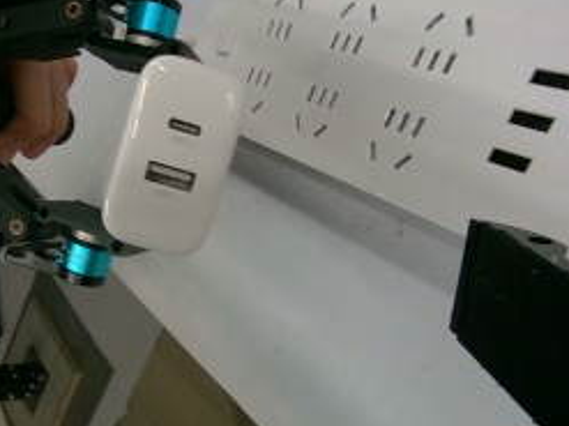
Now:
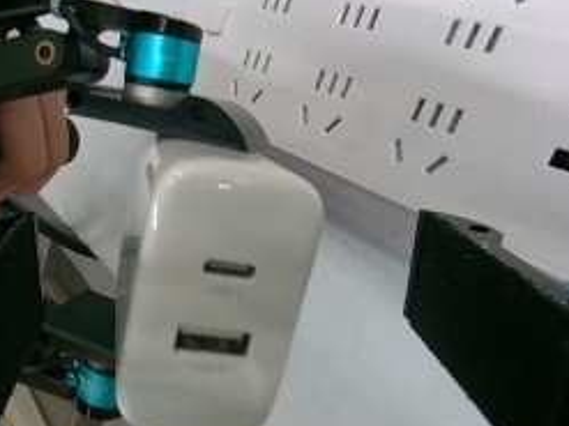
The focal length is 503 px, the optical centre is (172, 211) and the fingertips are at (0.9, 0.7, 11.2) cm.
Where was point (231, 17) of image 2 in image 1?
[239, 40]
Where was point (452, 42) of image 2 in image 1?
[418, 65]
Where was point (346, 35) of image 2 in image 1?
[334, 58]
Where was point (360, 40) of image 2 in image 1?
[345, 62]
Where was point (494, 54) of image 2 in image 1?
[449, 74]
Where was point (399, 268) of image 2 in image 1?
[375, 260]
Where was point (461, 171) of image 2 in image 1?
[422, 167]
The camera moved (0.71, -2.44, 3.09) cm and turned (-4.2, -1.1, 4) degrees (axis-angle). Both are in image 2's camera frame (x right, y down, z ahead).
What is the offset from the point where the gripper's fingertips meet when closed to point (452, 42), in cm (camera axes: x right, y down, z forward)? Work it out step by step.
In image 1: (418, 65)
Lens distortion: small
With the camera's turn undone = (418, 65) rotated by (4.2, 1.1, -4) degrees = (424, 5)
Shift in y = 5 - 42 = -37 px
Pixels from centre = 5 - 211 = -206 px
Depth = (focal length * move down - pixels from centre * move ahead) / shift = (503 * (-2.44) - (-206) * 3.09) / (-37) = (-1227.32 - (-636.54)) / (-37) = -590.78 / (-37) = 16.0 cm
Right of the camera = (x - centre x) * depth / focal length = (452 - 172) * 16.0 / 503 = 8.9 cm
Down from the camera = (y - centre y) * depth / focal length = (42 - 211) * 16.0 / 503 = -5.4 cm
Offset = (right, down, depth) - fingertips = (8.9, -5.4, 16.0) - (0.9, 0.7, 11.2) = (8.0, -6.1, 4.8) cm
Would closing now pinch that exact spot? no
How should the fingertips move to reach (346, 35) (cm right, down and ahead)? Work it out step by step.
In image 1: (334, 58)
Lens distortion: small
With the camera's turn undone = (334, 58) rotated by (4.2, 1.1, -4) degrees = (336, 4)
Shift in y = 4 - 35 = -31 px
Pixels from centre = 4 - 211 = -207 px
Depth = (focal length * move down - pixels from centre * move ahead) / shift = (503 * (-2.44) - (-207) * 3.09) / (-31) = (-1227.32 - (-639.63)) / (-31) = -587.69 / (-31) = 19.0 cm
Right of the camera = (x - centre x) * depth / focal length = (346 - 172) * 19.0 / 503 = 6.6 cm
Down from the camera = (y - centre y) * depth / focal length = (35 - 211) * 19.0 / 503 = -6.6 cm
Offset = (right, down, depth) - fingertips = (6.6, -6.6, 19.0) - (0.9, 0.7, 11.2) = (5.7, -7.3, 7.8) cm
Would closing now pinch that exact spot? no
